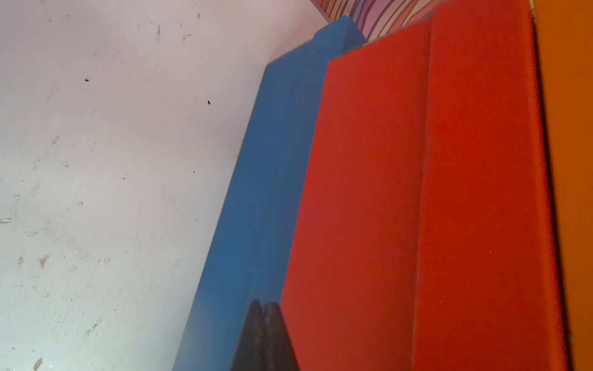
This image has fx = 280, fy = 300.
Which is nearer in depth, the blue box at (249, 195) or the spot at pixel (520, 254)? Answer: The spot at pixel (520, 254) is in front.
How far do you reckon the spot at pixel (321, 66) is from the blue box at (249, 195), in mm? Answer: My estimate is 134 millimeters.
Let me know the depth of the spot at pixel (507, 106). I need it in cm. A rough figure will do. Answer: I'd say 14 centimeters.
